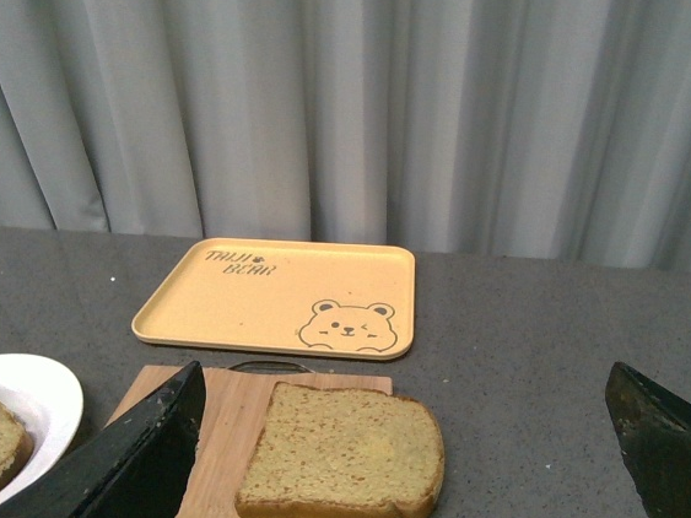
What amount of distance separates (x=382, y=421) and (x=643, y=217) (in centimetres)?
48.3

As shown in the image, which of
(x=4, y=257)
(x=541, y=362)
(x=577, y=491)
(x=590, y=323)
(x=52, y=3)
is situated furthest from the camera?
(x=4, y=257)

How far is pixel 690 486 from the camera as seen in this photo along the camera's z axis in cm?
7.6

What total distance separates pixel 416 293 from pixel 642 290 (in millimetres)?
295

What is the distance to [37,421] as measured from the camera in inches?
16.50

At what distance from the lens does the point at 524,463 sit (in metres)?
0.396

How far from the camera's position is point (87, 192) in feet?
2.430

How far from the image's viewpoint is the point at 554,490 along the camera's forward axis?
37.3 centimetres

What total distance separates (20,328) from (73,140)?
28.2 cm

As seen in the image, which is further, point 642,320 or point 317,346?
point 642,320

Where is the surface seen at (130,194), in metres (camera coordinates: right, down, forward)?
(-0.317, -0.095, 0.727)

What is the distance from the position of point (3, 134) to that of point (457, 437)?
724 mm

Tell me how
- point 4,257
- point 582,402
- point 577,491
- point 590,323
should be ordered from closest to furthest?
point 577,491 < point 582,402 < point 590,323 < point 4,257

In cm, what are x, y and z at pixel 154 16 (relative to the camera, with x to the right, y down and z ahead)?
(-23.2, -29.4, 59.7)

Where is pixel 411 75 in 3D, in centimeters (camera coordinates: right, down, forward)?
(8.6, -23.9, 63.5)

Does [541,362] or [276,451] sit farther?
[541,362]

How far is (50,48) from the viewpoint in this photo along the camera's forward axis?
63.4 centimetres

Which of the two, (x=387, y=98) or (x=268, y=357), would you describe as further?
(x=387, y=98)

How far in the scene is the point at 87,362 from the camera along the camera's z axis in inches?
20.22

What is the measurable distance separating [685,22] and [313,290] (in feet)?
1.721

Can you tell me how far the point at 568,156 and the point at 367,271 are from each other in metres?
0.300

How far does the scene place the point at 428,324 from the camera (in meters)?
0.562

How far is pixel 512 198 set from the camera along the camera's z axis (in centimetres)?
69.3
